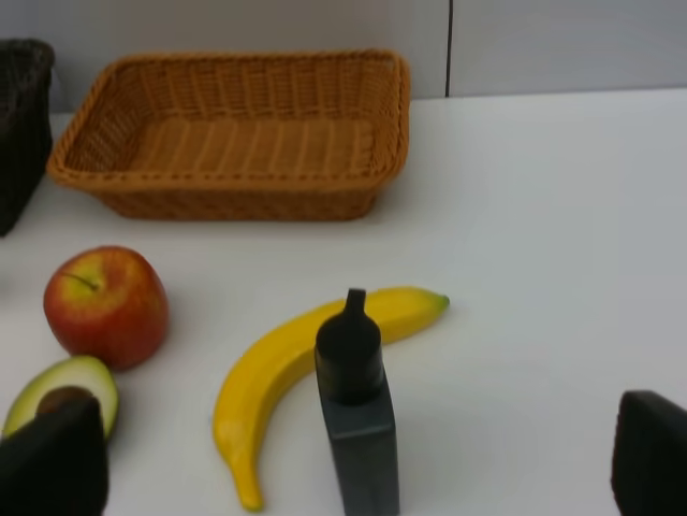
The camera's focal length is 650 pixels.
State the position of the halved avocado relative to the fingertips of the gripper as x, y, z values in mm, with the camera axes being x right, y down, z forward.
Answer: (-176, 46, 307)
where's the apple relative to the fingertips? xyz in mm, axes x right, y down, z forward
Answer: (-161, 2, 314)
From the gripper's fingertips, what is the position of the banana, in mm? Axes: x right, y down, z forward.
Answer: (-46, 37, 317)
